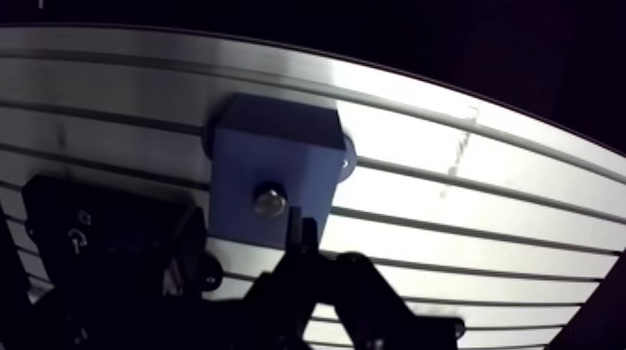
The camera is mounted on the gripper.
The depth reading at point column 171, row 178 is 292 mm.
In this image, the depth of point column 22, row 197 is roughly 276 mm.
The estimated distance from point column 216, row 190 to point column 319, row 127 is 75 mm.
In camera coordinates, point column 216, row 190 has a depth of 210 mm.
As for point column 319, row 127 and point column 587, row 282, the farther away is point column 587, row 282.
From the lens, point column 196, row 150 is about 275 mm away.
